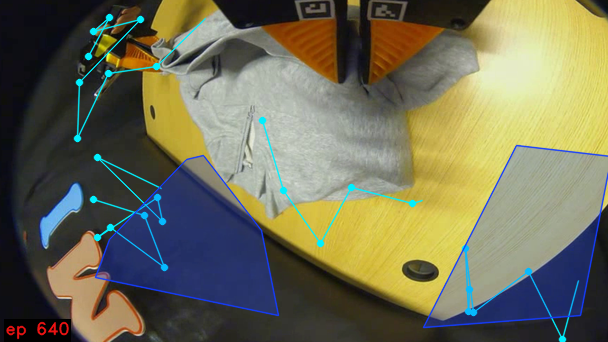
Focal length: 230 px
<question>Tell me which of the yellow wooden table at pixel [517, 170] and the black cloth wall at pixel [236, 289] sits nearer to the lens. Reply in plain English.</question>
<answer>It looks like the yellow wooden table is nearer.</answer>
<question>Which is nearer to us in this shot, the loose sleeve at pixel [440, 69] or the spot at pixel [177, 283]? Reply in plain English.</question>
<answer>The loose sleeve at pixel [440, 69] is nearer the lens.</answer>
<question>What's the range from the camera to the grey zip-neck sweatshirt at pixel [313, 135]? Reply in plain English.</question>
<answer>24.6 centimetres or so.</answer>
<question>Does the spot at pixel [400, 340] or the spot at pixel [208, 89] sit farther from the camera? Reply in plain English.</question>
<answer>Probably the spot at pixel [208, 89].</answer>
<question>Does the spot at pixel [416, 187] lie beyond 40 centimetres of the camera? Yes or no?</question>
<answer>No</answer>
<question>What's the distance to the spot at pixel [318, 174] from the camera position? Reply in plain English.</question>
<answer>The depth is 26.0 centimetres.</answer>
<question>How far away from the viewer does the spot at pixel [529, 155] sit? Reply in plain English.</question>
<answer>Maybe 12.6 centimetres.</answer>
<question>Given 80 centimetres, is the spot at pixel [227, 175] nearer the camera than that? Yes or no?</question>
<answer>Yes</answer>
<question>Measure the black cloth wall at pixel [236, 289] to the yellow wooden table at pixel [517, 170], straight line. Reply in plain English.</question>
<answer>About 39.7 centimetres apart.</answer>
